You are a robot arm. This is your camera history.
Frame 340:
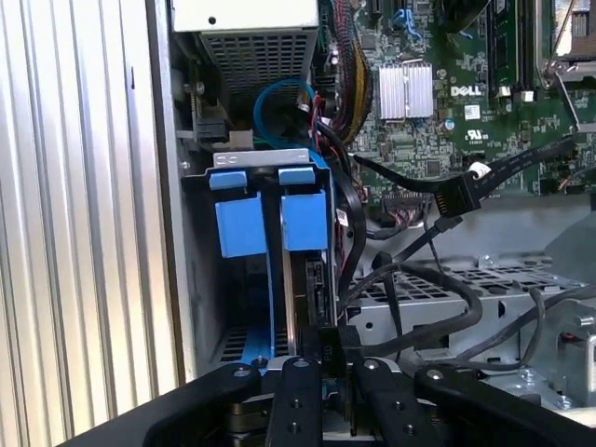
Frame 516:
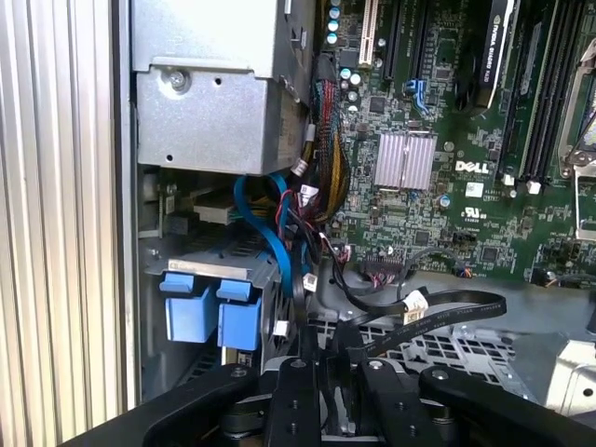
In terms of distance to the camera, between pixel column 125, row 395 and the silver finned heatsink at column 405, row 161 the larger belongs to the silver finned heatsink at column 405, row 161.
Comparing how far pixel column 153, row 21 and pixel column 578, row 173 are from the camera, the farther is pixel column 578, row 173.
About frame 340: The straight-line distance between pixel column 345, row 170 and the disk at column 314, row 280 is 8 cm.
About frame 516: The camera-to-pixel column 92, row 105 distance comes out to 34 cm.
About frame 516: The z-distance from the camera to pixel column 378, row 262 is 32 cm.
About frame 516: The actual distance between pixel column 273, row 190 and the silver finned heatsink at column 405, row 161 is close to 11 cm.
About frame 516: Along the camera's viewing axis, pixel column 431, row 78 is 28 cm out.
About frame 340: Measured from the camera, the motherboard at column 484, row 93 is 31 cm away.
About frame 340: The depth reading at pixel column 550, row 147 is 18 cm.
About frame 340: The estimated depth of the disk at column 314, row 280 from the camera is 18 cm.
